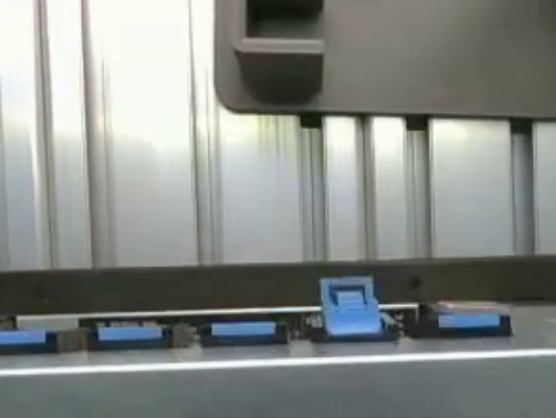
Q1. Please report the distance between the lens and the spot at pixel column 154, row 154.
A1. 28.7 cm

Q2. How far is the spot at pixel column 263, row 273 from where the picture was taken?
A2. 26.6 cm

Q3. How far apart, point to point, are the spot at pixel column 428, row 250 and the spot at pixel column 154, row 154?
A3. 10.9 cm

Q4. Does the spot at pixel column 214, row 280 sit beyond the 35 cm mark from the camera? Yes or no?
A4. no

Q5. Depth of the spot at pixel column 460, row 174 from the viewer?
A5. 28.2 cm

Q6. How far does the spot at pixel column 462, row 33 lie from the point of view of this shot?
A6. 28.3 cm

